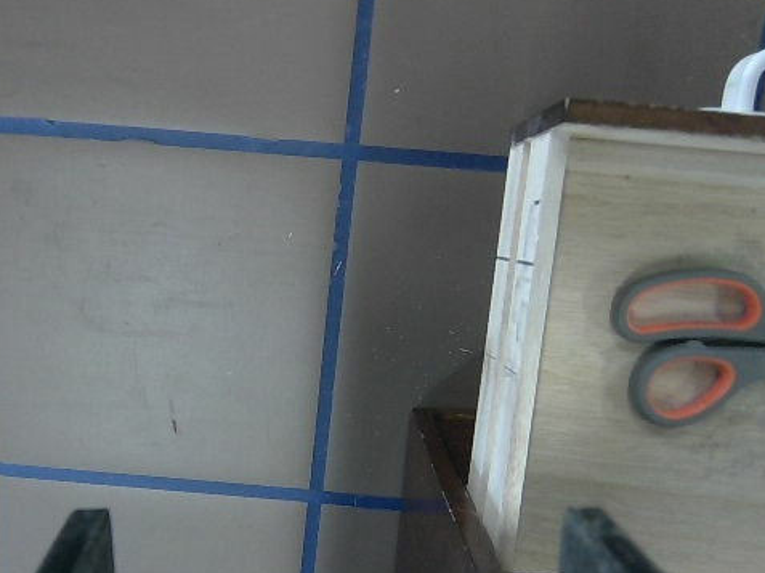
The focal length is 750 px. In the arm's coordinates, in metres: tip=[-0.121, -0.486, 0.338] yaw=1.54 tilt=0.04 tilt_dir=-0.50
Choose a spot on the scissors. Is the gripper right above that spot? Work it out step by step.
Scissors: pixel (712, 326)
Spot straight below the gripper: (322, 266)
Gap right in the picture: about 0.186 m
Gap up in the picture: about -0.012 m
Picture right, in the arm's axes = (cos(yaw), sin(yaw)) = (cos(1.54), sin(1.54)) = (0.031, 1.000)
Picture up, in the arm's axes = (-sin(yaw), cos(yaw)) = (-1.000, 0.031)
Move = gap right * picture right + gap up * picture up = 0.186 * (0.031, 1.000) + (-0.012) * (-1.000, 0.031) = (0.018, 0.186) m
Target = tip + move = (-0.121, -0.486) + (0.018, 0.186) = (-0.103, -0.300) m
Length of the move = sqrt(0.018^2 + 0.186^2) = 0.187 m
Lined up (within 0.02 m)? 0.187 >= 0.02, so no
